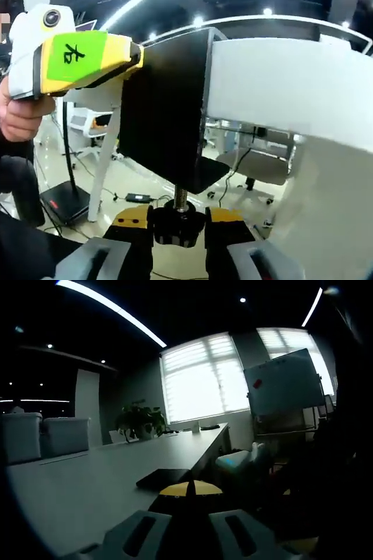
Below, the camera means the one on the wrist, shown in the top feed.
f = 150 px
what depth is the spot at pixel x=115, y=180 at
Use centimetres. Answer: about 125.4 centimetres
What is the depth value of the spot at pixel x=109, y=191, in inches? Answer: about 41.8 inches
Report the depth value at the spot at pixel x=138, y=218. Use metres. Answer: about 0.083 metres
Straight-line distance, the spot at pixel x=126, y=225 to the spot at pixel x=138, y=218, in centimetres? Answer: about 1.0 centimetres
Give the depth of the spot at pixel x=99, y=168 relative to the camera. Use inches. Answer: about 25.5 inches
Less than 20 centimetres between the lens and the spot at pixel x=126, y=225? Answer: yes
